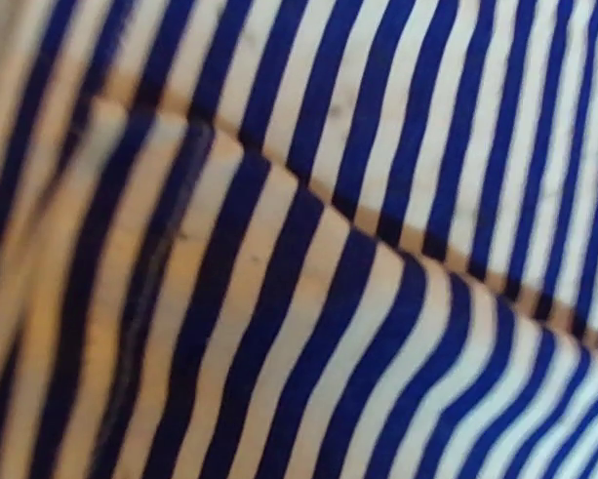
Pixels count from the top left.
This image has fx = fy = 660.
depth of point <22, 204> 9.7 centimeters
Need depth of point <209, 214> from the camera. 10.5 centimeters
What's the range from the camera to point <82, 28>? 10.1 centimeters
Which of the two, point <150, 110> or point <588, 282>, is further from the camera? point <588, 282>
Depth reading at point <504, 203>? 12.3 centimeters
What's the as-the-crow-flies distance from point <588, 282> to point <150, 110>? 9.3 centimeters
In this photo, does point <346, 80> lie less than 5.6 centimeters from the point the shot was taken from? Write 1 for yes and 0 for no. 0
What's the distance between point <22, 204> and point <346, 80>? 5.9 centimeters
